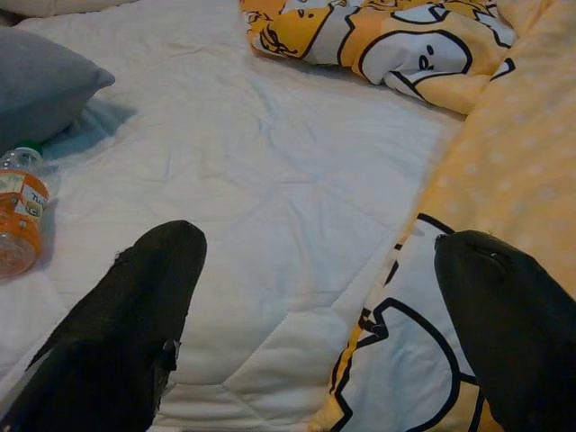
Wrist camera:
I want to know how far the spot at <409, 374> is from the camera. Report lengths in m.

Approx. 0.270 m

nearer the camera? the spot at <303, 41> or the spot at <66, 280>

The spot at <66, 280>

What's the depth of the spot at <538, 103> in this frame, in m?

Approx. 0.323 m

